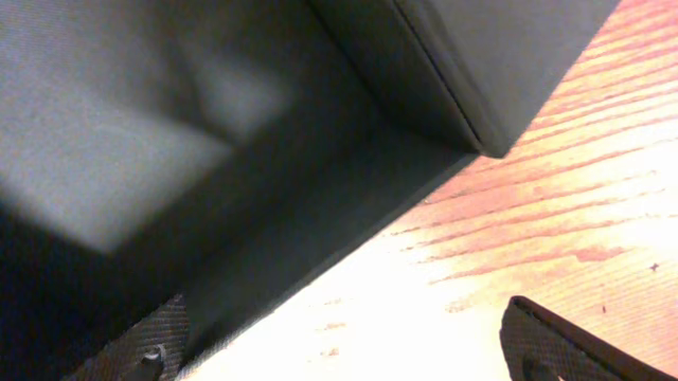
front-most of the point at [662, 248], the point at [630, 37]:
The point at [630, 37]
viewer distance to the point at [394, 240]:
6.9 inches
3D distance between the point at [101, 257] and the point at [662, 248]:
11.9 inches
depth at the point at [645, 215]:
7.5 inches
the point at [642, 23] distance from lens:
6.2 inches
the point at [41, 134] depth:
5.5 inches
